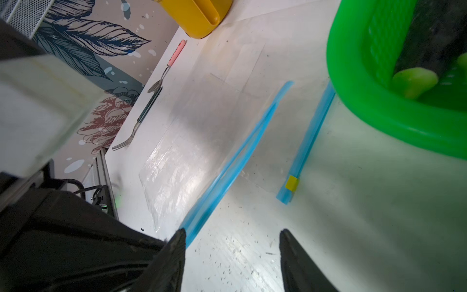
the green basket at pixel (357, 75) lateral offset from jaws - right by 67 mm
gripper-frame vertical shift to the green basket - up by 79 mm
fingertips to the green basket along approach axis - 32 mm
